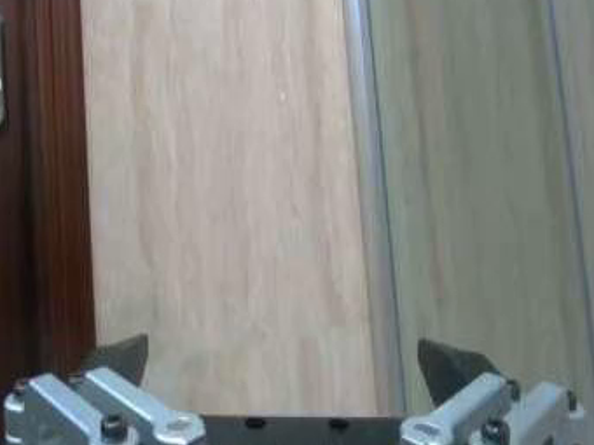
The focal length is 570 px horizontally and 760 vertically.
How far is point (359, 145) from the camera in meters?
1.069

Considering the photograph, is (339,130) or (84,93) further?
(339,130)

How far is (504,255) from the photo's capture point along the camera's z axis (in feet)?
2.804

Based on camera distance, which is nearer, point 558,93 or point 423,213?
point 558,93

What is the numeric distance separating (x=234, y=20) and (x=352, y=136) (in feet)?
0.904

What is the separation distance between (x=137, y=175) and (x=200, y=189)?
10.3cm

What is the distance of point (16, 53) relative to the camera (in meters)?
0.847

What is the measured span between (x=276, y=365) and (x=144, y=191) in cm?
30.7

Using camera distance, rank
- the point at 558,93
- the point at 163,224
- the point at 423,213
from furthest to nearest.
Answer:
the point at 423,213 > the point at 163,224 > the point at 558,93

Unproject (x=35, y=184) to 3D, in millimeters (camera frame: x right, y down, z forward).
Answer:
(-381, -42, 800)

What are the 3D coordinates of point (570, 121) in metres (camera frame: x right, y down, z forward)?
(0.353, -0.100, 0.759)

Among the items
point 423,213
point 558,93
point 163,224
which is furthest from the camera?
point 423,213

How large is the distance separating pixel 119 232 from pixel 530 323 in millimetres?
593

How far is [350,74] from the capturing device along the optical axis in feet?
3.534

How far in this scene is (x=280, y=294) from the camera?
96.8 centimetres

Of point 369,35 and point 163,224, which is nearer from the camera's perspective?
point 163,224

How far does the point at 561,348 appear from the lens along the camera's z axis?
0.787 m

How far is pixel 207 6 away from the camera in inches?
36.77

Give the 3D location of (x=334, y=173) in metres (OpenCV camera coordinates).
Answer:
(0.066, -0.069, 1.045)

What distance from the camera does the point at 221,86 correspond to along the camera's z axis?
3.077 ft

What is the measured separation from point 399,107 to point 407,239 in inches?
7.06

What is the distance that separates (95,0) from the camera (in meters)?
0.836

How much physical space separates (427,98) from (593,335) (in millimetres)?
378
